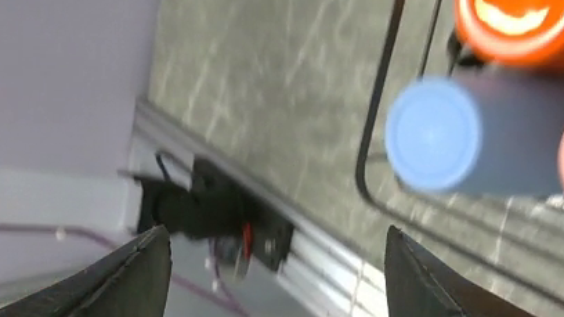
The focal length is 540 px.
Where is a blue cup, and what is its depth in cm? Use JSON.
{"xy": [472, 133], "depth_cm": 26.6}
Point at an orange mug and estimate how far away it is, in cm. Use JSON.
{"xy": [546, 3], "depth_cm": 27.7}
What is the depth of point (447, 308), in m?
0.090
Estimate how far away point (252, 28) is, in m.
0.632
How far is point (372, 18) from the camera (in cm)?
49.9
